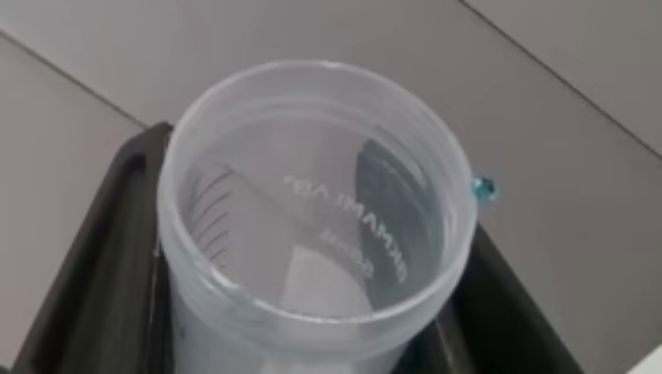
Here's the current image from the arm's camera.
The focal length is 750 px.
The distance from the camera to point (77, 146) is 34.9 inches.
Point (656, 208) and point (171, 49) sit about 27.0 inches from each other.
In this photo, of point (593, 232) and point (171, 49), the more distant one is point (593, 232).
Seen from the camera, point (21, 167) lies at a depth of 34.4 inches.
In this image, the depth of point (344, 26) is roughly 37.0 inches.
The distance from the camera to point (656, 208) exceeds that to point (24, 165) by 8.8 inches.
